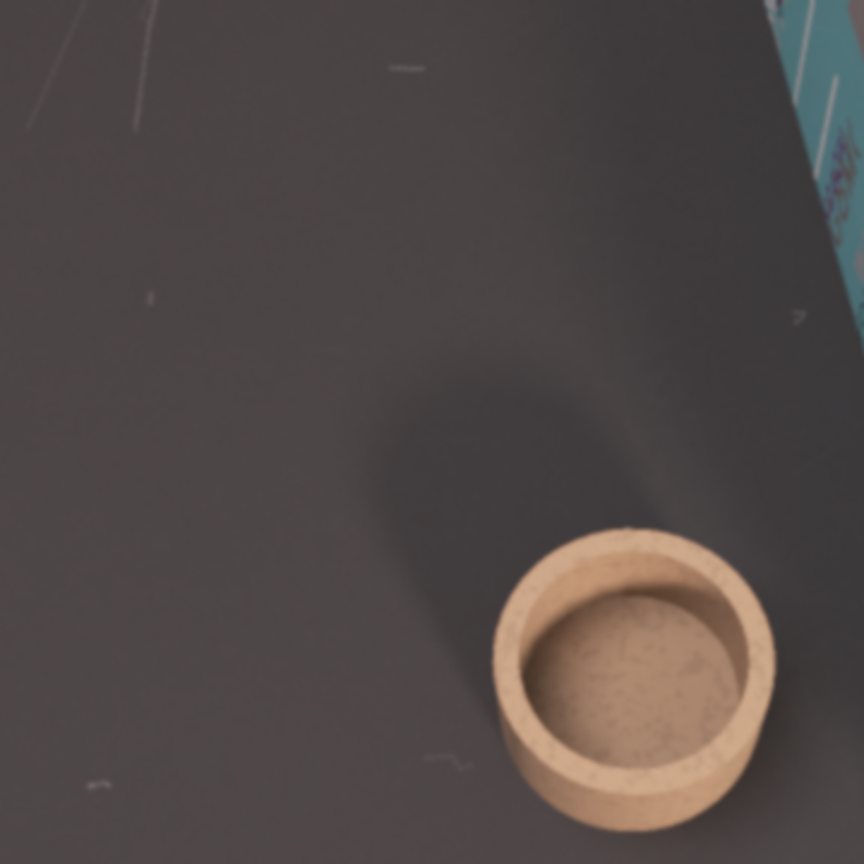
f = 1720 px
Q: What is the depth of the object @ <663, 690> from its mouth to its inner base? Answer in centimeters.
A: 2.0
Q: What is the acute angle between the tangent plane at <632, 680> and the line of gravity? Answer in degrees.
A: 90
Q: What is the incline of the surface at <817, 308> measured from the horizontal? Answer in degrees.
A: 0
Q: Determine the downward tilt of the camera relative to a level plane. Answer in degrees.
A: 61
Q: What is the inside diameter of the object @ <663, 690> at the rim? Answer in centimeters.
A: 4.0
